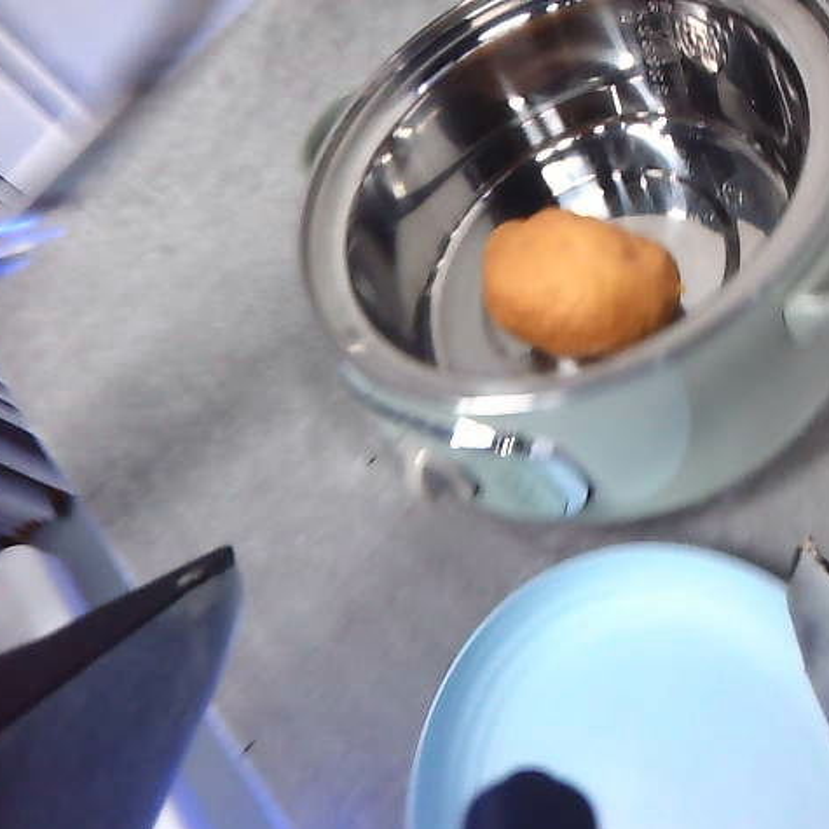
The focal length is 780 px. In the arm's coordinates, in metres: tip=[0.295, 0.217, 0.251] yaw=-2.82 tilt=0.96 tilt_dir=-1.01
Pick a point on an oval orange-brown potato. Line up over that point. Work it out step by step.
Oval orange-brown potato: at (578, 285)
Going straight down, the gripper lands at: (691, 764)
Offset right in the image ≈ -0.014 m
Offset up in the image ≈ 0.170 m
Image right, in the arm's axes = (cos(yaw), sin(yaw)) = (cos(-2.82), sin(-2.82)) = (-0.949, -0.316)
Image up, in the arm's axes = (-sin(yaw), cos(yaw)) = (0.316, -0.949)
Move = offset right × image right + offset up × image up = -0.014 × (-0.949, -0.316) + 0.170 × (0.316, -0.949) = (0.067, -0.157) m
Target = tip + move = (0.295, 0.217) + (0.067, -0.157) = (0.362, 0.060) m
Distance to move = √(0.067² + (-0.157)²) = 0.171 m
Lined up before the move (within 0.02 m)? 0.171 ≥ 0.02, so no
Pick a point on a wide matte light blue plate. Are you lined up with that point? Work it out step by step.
Wide matte light blue plate: at (644, 700)
Going straight down, the gripper lands at: (691, 764)
Offset right in the image ≈ -0.017 m
Offset up in the image ≈ 0.026 m
Image right, in the arm's axes = (cos(yaw), sin(yaw)) = (cos(-2.82), sin(-2.82)) = (-0.949, -0.316)
Image up, in the arm's axes = (-sin(yaw), cos(yaw)) = (0.316, -0.949)
Move = offset right × image right + offset up × image up = -0.017 × (-0.949, -0.316) + 0.026 × (0.316, -0.949) = (0.024, -0.019) m
Target = tip + move = (0.295, 0.217) + (0.024, -0.019) = (0.319, 0.198) m
Distance to move = √(0.024² + (-0.019)²) = 0.031 m
Lined up (within 0.02 m)? 0.031 ≥ 0.02, so no
